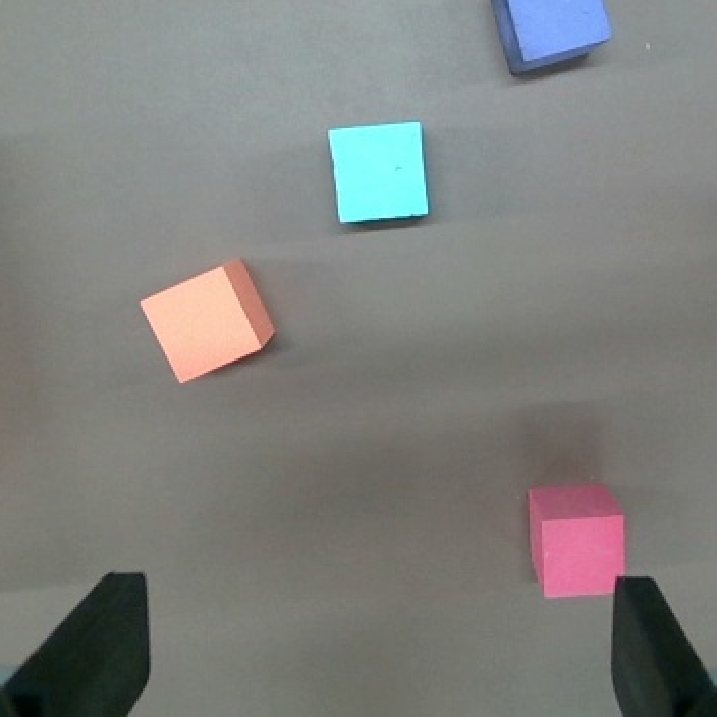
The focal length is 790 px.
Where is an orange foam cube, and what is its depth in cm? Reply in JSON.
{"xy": [208, 318], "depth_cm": 51.1}
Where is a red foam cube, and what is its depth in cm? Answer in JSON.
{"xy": [575, 522], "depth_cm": 54.6}
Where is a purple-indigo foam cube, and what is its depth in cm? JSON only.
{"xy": [546, 1], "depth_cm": 49.2}
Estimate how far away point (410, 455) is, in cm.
59.6
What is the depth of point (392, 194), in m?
0.51
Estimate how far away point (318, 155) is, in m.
0.56
